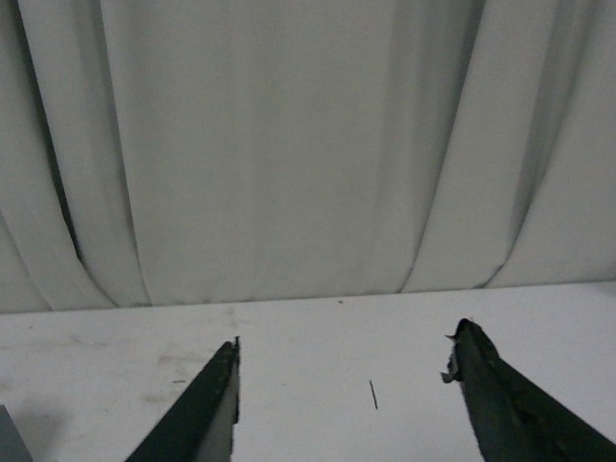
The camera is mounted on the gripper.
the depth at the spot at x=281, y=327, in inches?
22.5 inches.

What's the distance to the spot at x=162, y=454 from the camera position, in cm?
6.6 centimetres.

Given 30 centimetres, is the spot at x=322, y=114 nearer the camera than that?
No.

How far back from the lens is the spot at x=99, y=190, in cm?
47.6 centimetres.

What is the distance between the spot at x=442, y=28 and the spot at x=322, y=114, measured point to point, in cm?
13.4 centimetres.

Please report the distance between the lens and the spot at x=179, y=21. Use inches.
15.8 inches.

